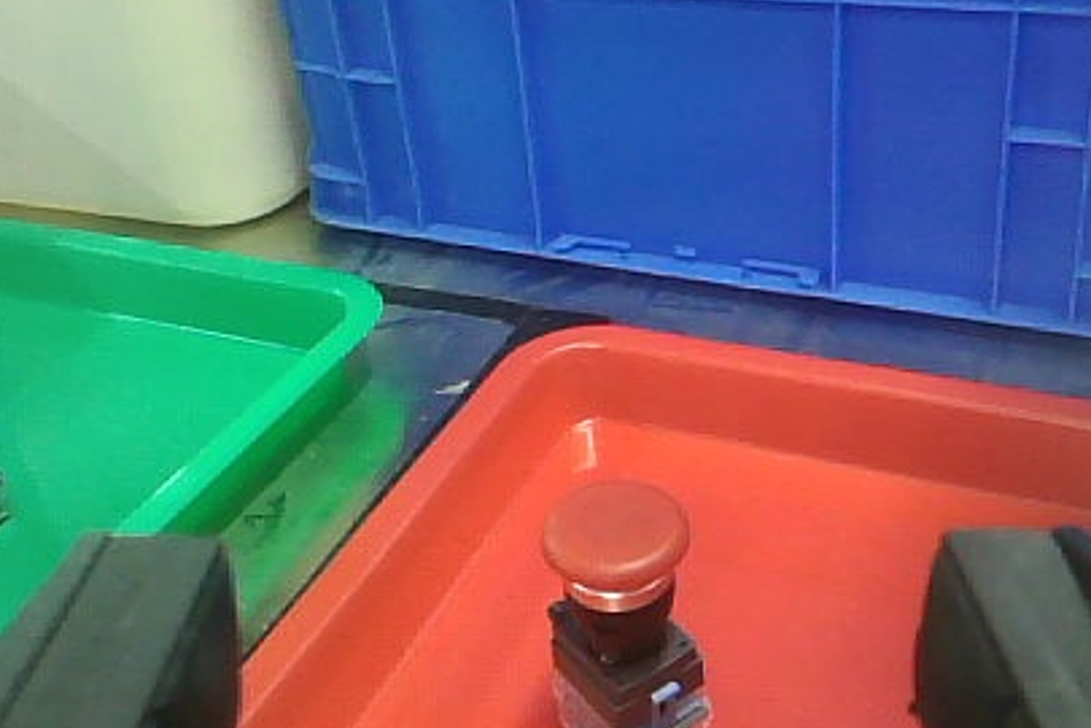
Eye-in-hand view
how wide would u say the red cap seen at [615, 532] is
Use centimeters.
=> It measures about 3.4 centimeters.
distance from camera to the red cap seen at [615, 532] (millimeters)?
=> Close to 334 millimeters.
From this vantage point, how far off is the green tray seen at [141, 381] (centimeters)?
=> 55.8 centimeters or so.
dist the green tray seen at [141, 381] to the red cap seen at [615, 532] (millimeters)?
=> The distance is about 296 millimeters.
